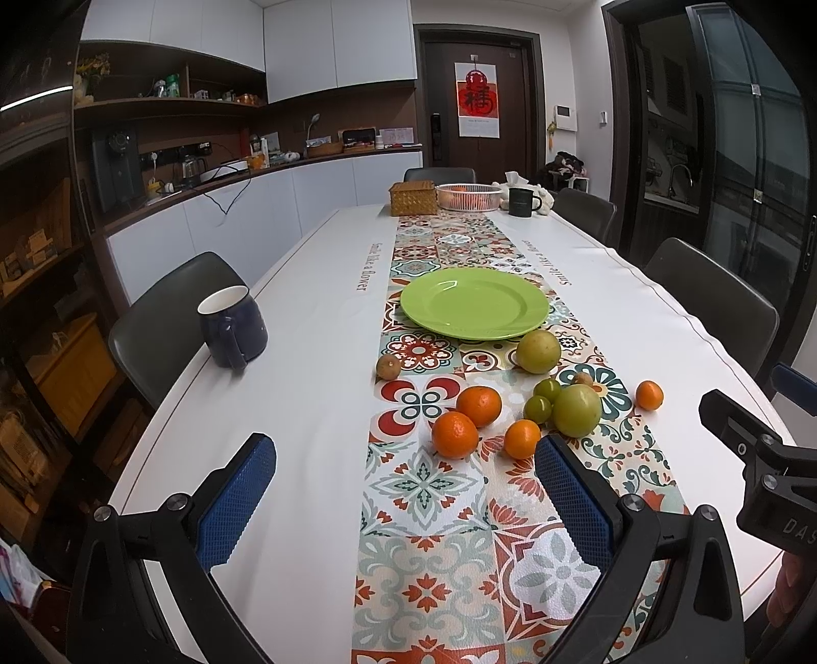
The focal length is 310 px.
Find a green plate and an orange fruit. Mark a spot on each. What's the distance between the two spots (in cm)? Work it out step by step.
Green plate: pixel (460, 303), depth ≈ 46.9 cm
Orange fruit: pixel (478, 402), depth ≈ 26.8 cm
Difference across the image ≈ 11.7 cm
Depth difference = 46.9 − 26.8 = 20.1 cm
Total distance = √(difference across the image² + depth difference²) = √(11.7² + 20.1²) = 23.3 cm
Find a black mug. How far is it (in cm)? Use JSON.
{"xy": [234, 328], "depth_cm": 35.7}
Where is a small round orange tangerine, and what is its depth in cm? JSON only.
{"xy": [523, 434], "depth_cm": 24.1}
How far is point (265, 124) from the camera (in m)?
1.806
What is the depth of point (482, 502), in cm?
22.2
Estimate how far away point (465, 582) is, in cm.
17.0
